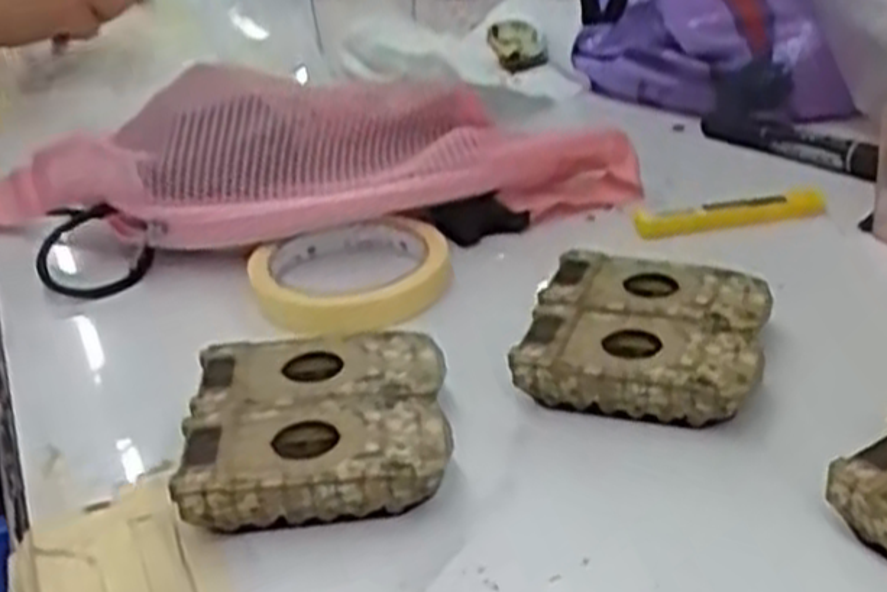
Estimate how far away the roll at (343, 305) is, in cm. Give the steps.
Edges: (256, 300), (451, 255)
Physical span: about 9.8 cm
Span in the image = sqrt((451 - 256)^2 + (300 - 255)^2) = 200 px
Focal length: about 1130 px
Distance = focal length * physical span / span in the image = 1130 * 9.8 / 200 = 55.4 cm
